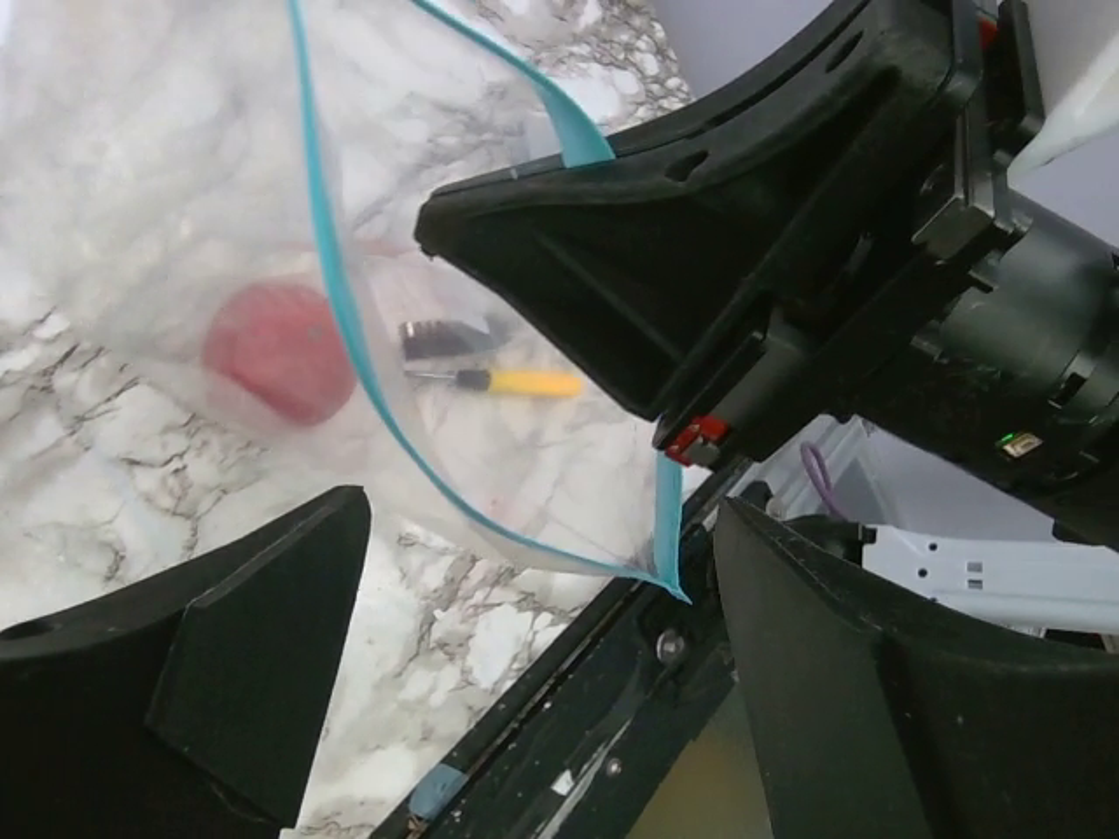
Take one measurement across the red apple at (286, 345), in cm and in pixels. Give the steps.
True size ≈ 8.3 cm
Endpoints: (224, 304), (352, 389)
Size in pixels = √((352 − 224)² + (389 − 304)²) = 154 px
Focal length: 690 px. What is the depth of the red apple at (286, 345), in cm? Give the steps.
Distance = focal length × true size / size in pixels = 690 × 8.3 / 154 = 37.2 cm
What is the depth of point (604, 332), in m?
0.174
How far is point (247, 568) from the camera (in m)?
0.097
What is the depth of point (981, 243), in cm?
9.8
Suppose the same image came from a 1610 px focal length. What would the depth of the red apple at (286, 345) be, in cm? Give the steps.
Distance = focal length × true size / size in pixels = 1610 × 8.3 / 154 = 86.8 cm
